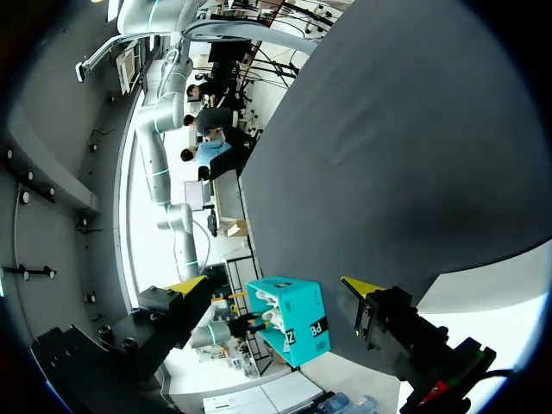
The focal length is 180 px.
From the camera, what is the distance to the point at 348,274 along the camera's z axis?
1.442 feet

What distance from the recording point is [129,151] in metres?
2.613

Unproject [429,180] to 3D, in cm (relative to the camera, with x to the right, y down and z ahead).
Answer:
(26.9, -5.3, 22.9)

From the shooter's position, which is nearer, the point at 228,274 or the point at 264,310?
the point at 264,310

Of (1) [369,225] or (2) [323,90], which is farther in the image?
(2) [323,90]

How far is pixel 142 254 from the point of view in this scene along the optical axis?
8.624 ft

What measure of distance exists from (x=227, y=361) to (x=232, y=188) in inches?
144.39

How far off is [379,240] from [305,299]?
0.311 meters

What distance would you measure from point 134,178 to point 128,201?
0.492 metres

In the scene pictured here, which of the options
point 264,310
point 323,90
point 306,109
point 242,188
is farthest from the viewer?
point 242,188

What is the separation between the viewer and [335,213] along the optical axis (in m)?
0.466

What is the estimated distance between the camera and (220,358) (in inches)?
102.60

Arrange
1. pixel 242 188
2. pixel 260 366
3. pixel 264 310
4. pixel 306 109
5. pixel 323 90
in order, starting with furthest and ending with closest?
1. pixel 260 366
2. pixel 242 188
3. pixel 264 310
4. pixel 306 109
5. pixel 323 90

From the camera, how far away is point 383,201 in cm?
32.8

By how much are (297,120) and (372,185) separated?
0.350m

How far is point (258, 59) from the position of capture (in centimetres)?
111.7

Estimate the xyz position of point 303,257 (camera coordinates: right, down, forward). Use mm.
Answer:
(104, 166, 636)

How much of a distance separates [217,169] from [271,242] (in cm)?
165.2

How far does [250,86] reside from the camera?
9.458 ft

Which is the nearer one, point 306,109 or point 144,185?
point 306,109

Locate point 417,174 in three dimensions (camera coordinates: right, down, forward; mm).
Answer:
(258, -66, 248)

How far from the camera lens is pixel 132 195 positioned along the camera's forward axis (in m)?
2.753

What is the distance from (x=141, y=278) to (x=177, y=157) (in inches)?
99.37
